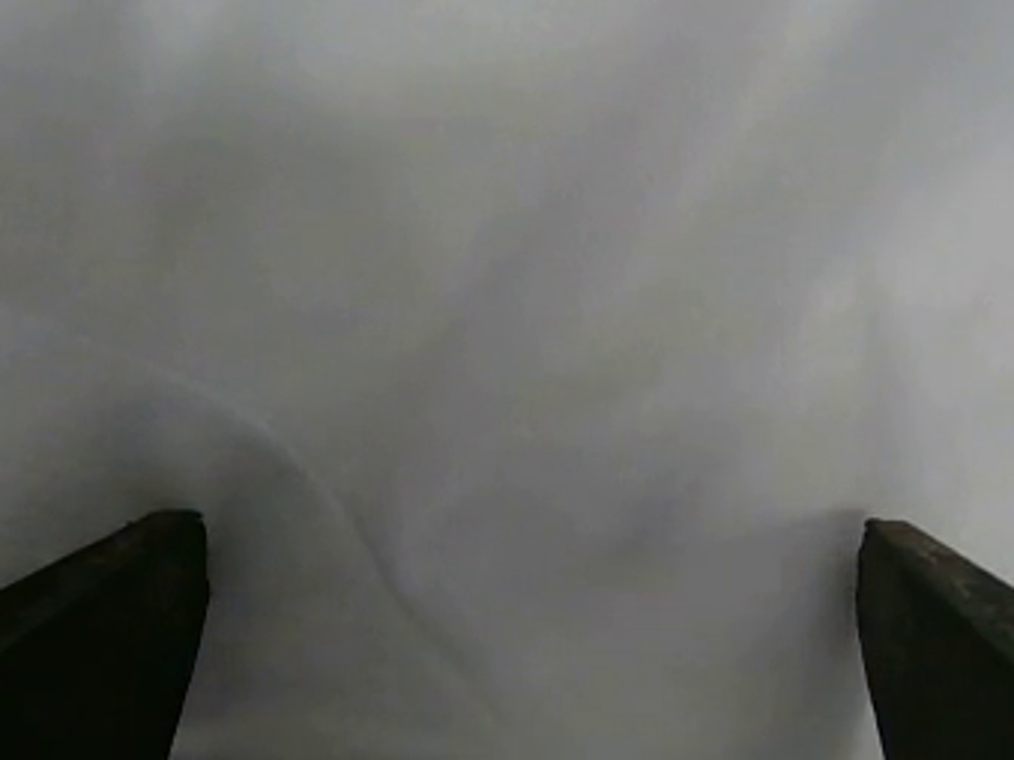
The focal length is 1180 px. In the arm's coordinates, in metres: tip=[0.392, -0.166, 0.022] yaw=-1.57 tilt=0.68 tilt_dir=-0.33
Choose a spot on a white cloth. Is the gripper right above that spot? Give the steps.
White cloth: pixel (539, 148)
Going straight down, the gripper lands at: (507, 517)
Offset right in the image ≈ 0.004 m
Offset up in the image ≈ 0.049 m
Image right, in the arm's axes = (cos(yaw), sin(yaw)) = (cos(-1.57), sin(-1.57)) = (0.001, -1.000)
Image up, in the arm's axes = (-sin(yaw), cos(yaw)) = (1.000, 0.001)
Move = offset right × image right + offset up × image up = 0.004 × (0.001, -1.000) + 0.049 × (1.000, 0.001) = (0.049, -0.004) m
New position = tip + move = (0.392, -0.166) + (0.049, -0.004) = (0.441, -0.170) m
Length of the move = √(0.049² + (-0.004)²) = 0.049 m
Lined up (within 0.02 m)? 0.049 ≥ 0.02, so no
